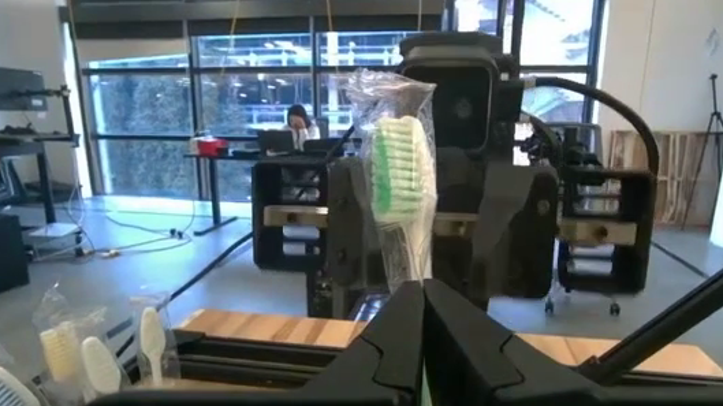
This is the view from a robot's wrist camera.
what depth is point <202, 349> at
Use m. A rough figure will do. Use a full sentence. Measured from the camera, point <202, 349> is 0.58 meters away.
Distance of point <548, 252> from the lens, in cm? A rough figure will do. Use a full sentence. Point <548, 252> appears at a camera distance of 18 centimeters.
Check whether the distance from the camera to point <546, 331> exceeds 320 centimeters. no
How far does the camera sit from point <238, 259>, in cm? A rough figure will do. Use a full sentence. The camera is separated from point <238, 259> by 355 centimeters.
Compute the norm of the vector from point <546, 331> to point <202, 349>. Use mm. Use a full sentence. Point <546, 331> and point <202, 349> sit about 2211 millimeters from each other.
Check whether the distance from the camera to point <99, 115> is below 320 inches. yes
